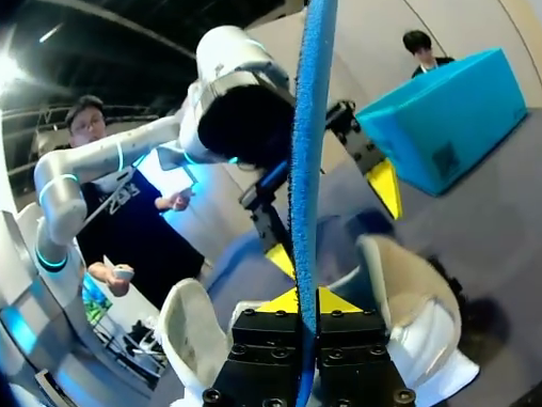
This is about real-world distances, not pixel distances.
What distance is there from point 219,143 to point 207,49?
0.666 feet

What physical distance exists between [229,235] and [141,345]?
1.55m

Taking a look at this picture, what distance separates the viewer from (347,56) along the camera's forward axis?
1.45 meters

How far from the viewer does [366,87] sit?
150.8 cm

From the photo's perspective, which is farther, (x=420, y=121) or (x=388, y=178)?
(x=420, y=121)

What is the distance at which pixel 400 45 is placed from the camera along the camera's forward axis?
1.22m

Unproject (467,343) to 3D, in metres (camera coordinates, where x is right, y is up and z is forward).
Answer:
(0.136, -0.104, 0.091)

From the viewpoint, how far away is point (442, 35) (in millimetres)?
994

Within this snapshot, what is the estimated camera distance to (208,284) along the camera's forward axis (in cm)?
69.9

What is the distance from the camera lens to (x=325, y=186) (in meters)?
0.69

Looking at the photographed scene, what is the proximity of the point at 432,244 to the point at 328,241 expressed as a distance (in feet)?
0.68

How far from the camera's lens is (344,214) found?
437 mm

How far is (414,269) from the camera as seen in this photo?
82 mm

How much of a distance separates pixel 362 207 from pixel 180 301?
1.203 ft

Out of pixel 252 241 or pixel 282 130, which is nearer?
pixel 282 130

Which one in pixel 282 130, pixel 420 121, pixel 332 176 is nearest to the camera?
pixel 282 130

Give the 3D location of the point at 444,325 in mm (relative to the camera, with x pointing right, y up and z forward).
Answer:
(72, -54, 65)

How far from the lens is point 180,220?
7.105ft

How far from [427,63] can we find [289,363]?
1767 millimetres

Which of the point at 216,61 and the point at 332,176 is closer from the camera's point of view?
the point at 216,61

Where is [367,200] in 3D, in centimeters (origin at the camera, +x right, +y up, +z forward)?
(18.9, 0.7, 41.5)

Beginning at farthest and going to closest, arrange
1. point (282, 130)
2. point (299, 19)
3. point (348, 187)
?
point (299, 19)
point (348, 187)
point (282, 130)

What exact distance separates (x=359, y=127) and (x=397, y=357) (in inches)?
5.95
